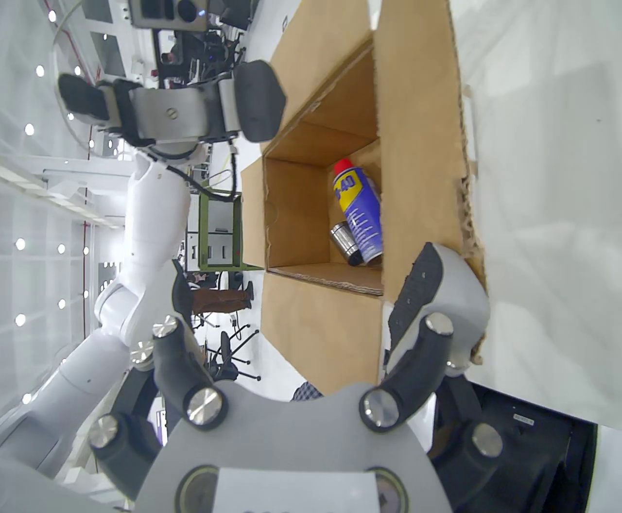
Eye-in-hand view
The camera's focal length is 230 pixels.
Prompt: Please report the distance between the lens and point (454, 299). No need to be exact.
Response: 8 cm, roughly.

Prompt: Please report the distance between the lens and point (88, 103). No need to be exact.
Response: 14 cm, roughly.

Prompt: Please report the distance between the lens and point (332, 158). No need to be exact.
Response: 47 cm, roughly.

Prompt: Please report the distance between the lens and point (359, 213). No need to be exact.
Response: 35 cm, roughly.

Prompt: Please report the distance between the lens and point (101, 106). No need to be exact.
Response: 15 cm, roughly.

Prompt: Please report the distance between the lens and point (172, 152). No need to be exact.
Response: 24 cm, roughly.

